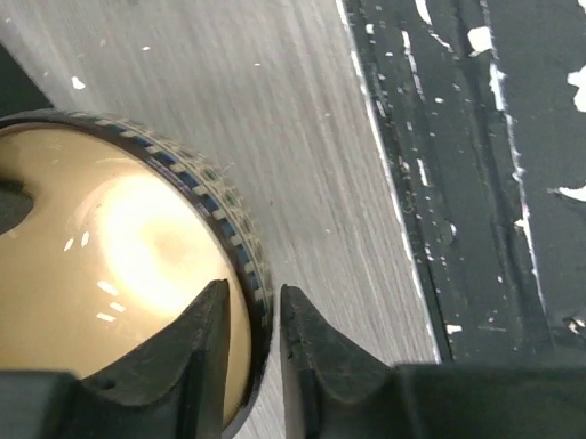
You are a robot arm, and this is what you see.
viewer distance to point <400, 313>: 34 centimeters
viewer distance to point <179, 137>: 34 centimeters
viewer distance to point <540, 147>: 28 centimeters
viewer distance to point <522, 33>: 26 centimeters
